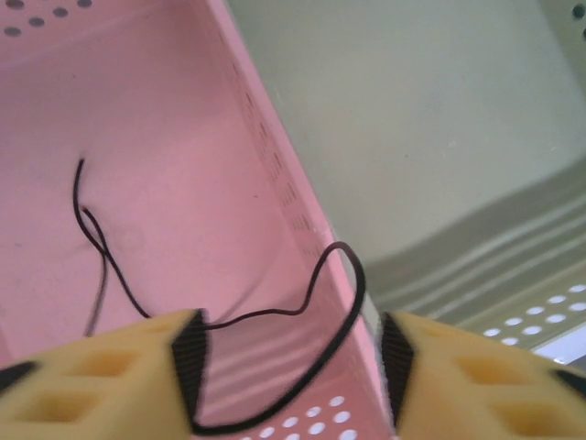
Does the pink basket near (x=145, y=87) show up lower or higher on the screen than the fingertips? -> Higher.
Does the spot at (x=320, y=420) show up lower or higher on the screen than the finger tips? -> Lower.
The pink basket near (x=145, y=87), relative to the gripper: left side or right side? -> Left.
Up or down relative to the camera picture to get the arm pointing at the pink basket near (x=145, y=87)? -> Up.
